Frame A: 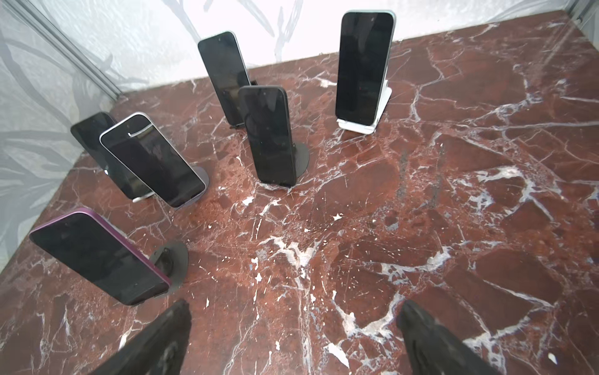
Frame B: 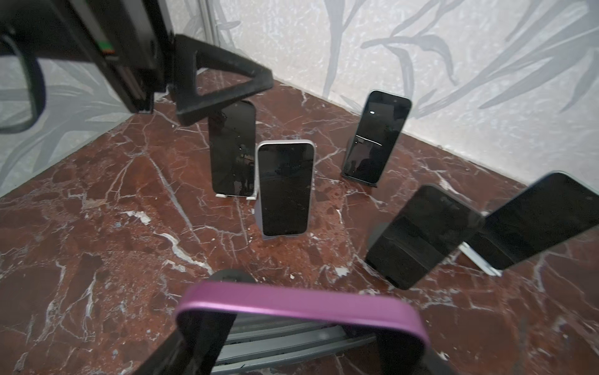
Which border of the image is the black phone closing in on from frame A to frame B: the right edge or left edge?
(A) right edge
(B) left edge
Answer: (A)
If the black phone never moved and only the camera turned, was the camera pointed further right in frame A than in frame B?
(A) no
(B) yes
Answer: (B)
